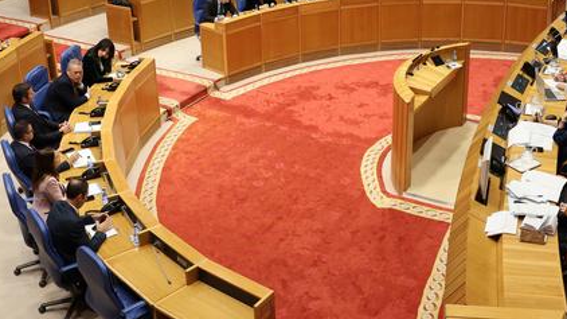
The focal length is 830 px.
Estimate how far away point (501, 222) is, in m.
5.54
